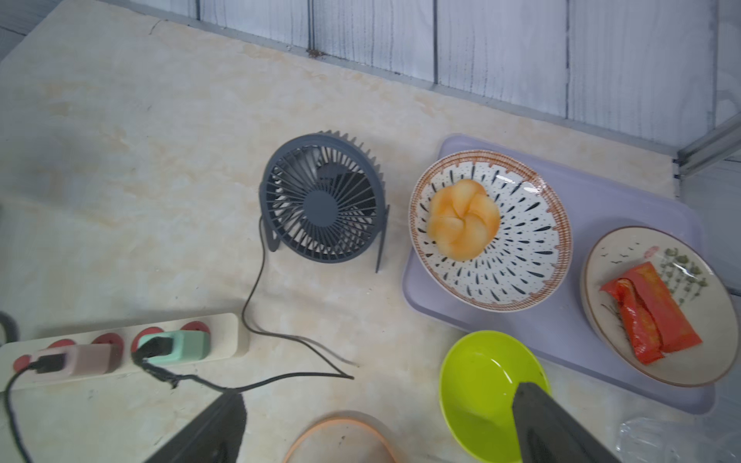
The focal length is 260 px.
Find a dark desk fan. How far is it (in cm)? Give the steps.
Pixel: (324, 201)
Edges: (314, 260), (336, 131)
Size in pixels = √((336 − 314)² + (260 − 131)²) = 131 px
True size ≈ 13.0 cm
Distance from the camera = focal length × true size / size in pixels = 260 × 13.0 / 131 = 25.8 cm
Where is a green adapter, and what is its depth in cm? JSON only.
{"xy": [182, 345], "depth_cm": 23.4}
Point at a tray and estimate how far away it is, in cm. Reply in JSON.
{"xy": [562, 333], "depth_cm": 31.8}
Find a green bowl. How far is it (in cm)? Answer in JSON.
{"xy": [481, 381], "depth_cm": 29.2}
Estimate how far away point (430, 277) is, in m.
0.332
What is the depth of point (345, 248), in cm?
28.6
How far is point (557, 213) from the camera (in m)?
0.327
